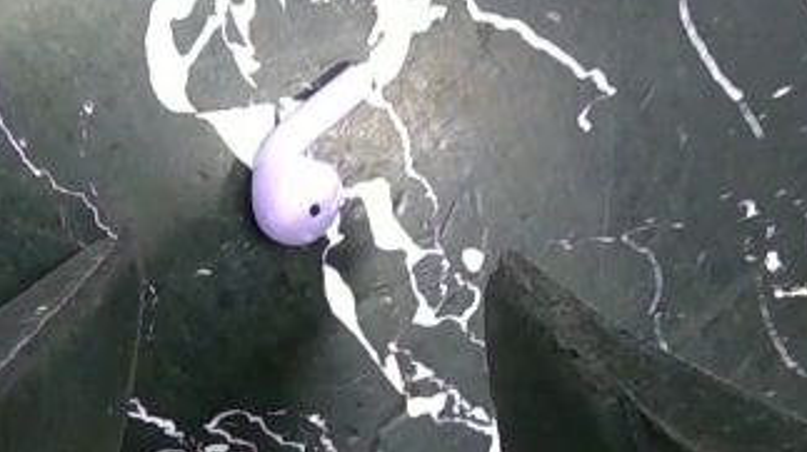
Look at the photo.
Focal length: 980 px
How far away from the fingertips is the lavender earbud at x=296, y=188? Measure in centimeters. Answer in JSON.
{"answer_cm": 1.8}

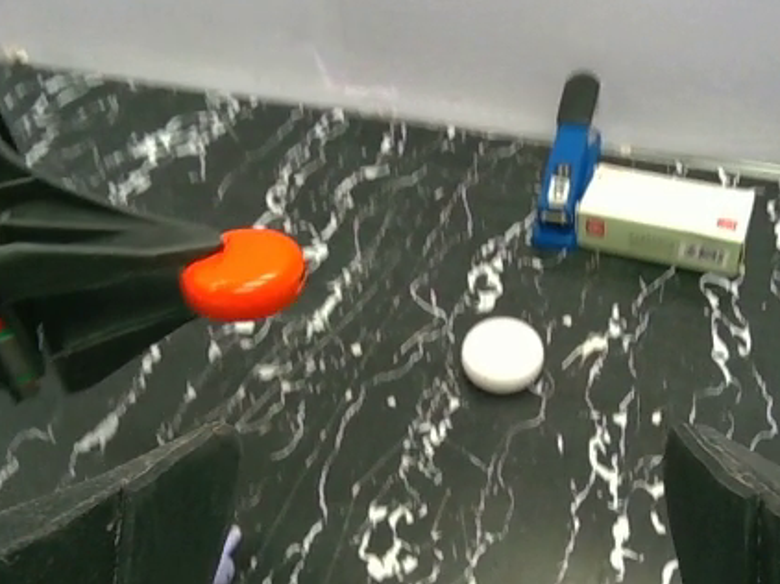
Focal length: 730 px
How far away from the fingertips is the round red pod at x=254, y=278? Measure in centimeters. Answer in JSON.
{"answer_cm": 16.3}

